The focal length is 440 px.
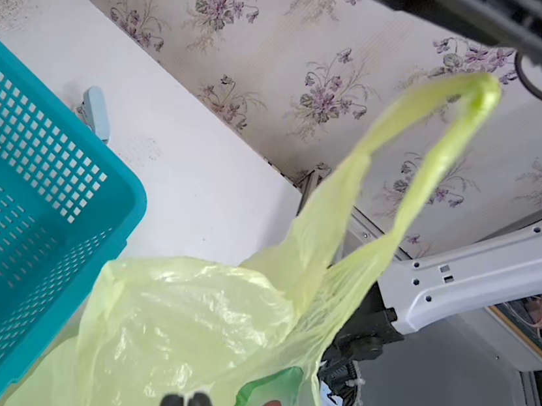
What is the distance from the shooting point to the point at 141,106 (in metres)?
0.620

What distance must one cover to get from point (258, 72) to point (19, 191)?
457mm

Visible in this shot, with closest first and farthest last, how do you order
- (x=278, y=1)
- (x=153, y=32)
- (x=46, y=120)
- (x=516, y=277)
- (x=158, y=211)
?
1. (x=46, y=120)
2. (x=516, y=277)
3. (x=158, y=211)
4. (x=278, y=1)
5. (x=153, y=32)

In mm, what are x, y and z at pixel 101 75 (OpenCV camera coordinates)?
(-248, -174, 592)

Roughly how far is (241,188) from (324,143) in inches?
8.11

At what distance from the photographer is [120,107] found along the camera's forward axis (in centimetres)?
59.1

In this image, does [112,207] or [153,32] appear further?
[153,32]

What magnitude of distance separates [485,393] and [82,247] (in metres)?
0.751

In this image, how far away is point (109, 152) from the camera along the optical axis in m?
0.411

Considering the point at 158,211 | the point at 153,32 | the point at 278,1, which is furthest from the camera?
the point at 153,32

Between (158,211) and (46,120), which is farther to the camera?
(158,211)

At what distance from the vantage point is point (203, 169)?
64.6 centimetres

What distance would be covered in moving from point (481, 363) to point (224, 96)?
65.0cm

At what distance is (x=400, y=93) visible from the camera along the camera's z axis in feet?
2.404

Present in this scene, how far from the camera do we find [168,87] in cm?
67.9

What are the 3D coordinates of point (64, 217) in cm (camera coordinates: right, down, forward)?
(-22.5, 1.5, 44.5)

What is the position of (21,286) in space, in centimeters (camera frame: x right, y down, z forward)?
(-24.3, 7.6, 39.5)

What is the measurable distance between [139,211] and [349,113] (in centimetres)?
47.1

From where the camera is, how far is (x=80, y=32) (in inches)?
23.81

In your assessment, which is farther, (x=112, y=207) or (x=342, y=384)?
(x=342, y=384)

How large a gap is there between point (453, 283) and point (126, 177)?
0.352 metres

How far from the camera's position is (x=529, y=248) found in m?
0.490

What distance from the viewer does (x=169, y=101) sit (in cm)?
66.6
